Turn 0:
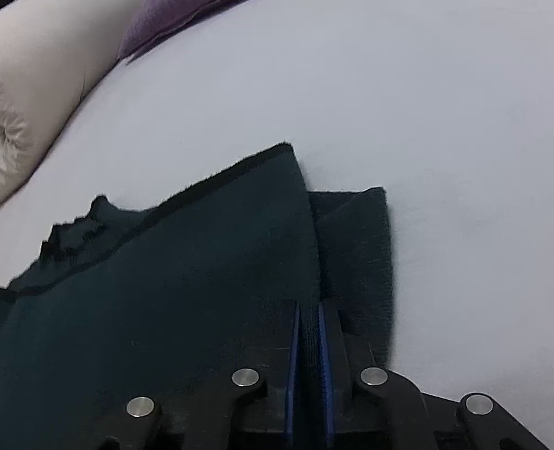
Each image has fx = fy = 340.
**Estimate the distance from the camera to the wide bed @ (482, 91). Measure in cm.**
about 16.7 cm

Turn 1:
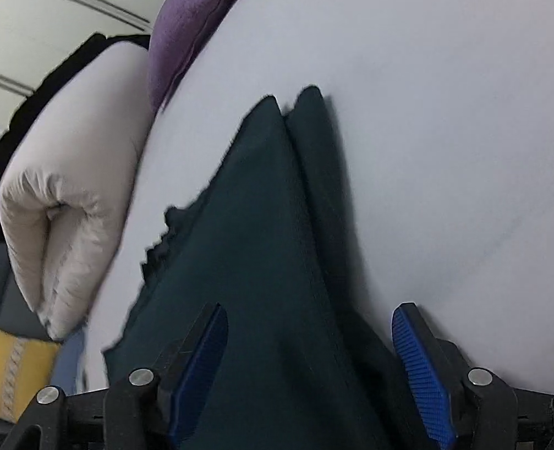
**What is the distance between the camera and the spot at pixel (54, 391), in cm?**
about 7.0 cm

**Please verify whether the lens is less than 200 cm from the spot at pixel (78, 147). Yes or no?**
yes

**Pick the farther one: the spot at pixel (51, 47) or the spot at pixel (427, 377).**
the spot at pixel (51, 47)

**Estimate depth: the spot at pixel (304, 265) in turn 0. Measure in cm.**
about 14.7 cm

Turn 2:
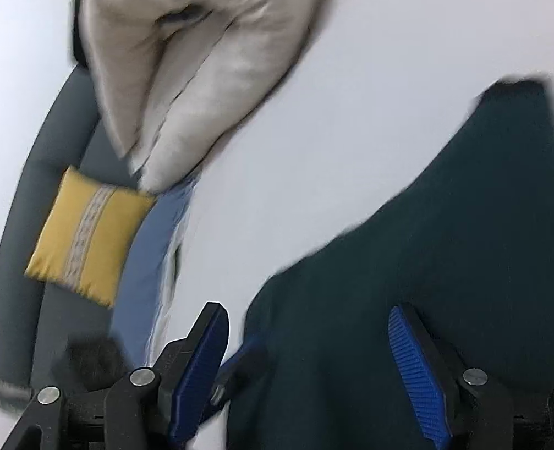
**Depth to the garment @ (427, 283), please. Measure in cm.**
about 12.6 cm

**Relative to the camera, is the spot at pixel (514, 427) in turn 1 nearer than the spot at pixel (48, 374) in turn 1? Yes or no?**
yes

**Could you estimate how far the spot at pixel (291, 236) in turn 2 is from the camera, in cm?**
about 27.1 cm

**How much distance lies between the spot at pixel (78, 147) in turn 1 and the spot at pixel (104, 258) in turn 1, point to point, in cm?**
about 26.1 cm

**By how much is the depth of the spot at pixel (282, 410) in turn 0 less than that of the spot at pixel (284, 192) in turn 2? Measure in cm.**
24.1 cm

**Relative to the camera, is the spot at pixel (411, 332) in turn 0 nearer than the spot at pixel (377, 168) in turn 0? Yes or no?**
yes

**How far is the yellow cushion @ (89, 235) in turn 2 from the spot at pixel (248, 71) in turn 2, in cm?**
about 116.3 cm

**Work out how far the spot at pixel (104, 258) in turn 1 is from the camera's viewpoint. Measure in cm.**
about 67.4 cm

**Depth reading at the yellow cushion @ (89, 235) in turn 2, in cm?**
about 127.1 cm

